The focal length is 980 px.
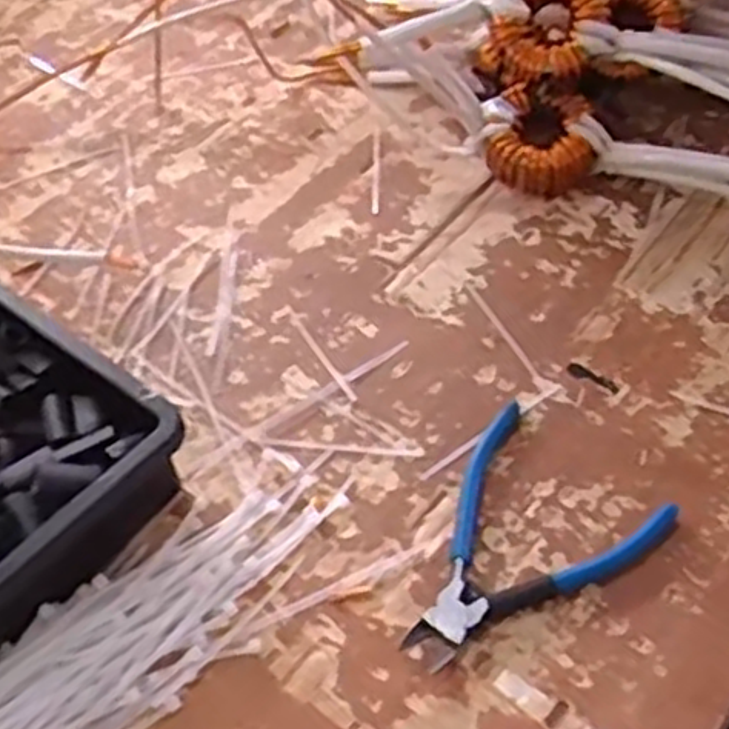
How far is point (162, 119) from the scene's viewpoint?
781 mm

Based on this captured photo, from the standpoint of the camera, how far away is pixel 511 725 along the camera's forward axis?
44.5 cm

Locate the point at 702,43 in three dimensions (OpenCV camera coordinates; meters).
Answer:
(0.221, -0.211, 0.620)

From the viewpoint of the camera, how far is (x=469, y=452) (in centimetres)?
53.9

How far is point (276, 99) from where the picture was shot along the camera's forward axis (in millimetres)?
779

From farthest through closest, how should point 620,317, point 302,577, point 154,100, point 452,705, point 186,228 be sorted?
point 154,100 > point 186,228 > point 620,317 > point 302,577 > point 452,705

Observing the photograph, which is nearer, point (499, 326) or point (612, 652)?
point (612, 652)

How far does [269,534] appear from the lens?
0.528 meters

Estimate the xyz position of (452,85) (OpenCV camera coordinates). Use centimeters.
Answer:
(6.1, -19.2, 66.3)

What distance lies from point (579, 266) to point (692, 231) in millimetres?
77

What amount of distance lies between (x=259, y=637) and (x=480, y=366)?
198mm

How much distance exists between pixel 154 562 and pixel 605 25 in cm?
42.0

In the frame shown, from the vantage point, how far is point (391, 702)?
463 mm

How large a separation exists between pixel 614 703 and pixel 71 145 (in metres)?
0.573

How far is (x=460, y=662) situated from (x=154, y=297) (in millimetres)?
322

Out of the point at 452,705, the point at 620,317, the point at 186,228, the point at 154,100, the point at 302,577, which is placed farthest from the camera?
the point at 154,100

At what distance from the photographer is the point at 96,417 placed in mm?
541

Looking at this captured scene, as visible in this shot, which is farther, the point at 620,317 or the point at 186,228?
the point at 186,228

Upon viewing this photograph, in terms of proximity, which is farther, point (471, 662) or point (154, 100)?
point (154, 100)

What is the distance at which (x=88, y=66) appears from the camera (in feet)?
2.657

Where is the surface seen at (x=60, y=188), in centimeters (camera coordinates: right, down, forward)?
(-22.5, -13.1, 74.2)

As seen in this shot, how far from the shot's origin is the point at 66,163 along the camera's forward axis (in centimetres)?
75.8

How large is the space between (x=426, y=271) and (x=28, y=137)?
0.359 meters
